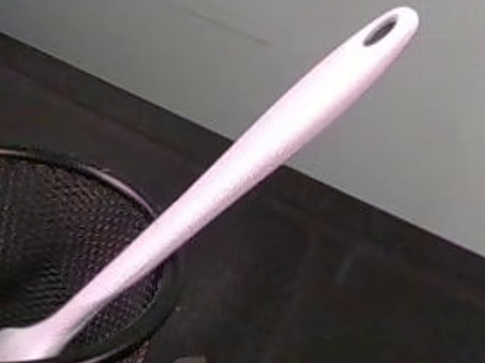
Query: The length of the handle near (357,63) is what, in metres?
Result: 0.129 metres.
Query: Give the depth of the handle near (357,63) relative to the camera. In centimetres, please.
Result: 18.2 centimetres.
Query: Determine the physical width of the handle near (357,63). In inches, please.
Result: 0.5 inches.
